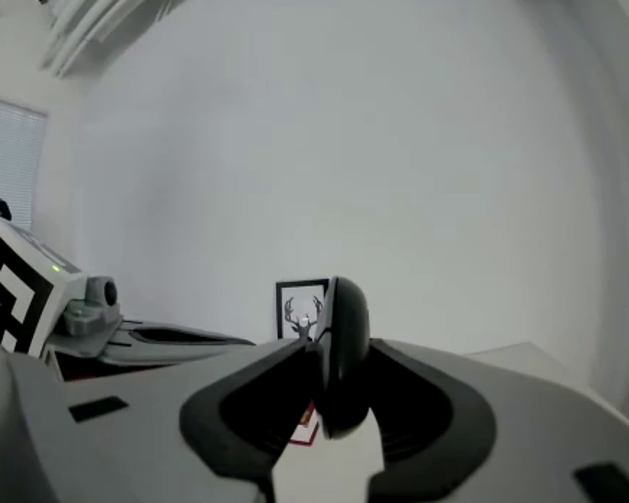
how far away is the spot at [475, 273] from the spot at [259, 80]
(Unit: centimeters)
84.8 centimeters
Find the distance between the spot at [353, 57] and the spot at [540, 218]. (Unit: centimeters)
67.9 centimeters
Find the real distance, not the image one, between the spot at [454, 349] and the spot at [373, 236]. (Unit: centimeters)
36.0 centimeters
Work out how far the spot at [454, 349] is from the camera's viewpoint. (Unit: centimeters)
46.6 centimeters
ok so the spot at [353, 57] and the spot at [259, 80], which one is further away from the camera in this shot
the spot at [259, 80]
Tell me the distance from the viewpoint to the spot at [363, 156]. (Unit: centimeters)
50.5 centimeters
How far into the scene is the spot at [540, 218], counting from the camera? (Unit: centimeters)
37.1 centimeters
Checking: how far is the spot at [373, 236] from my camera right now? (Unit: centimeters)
51.4 centimeters
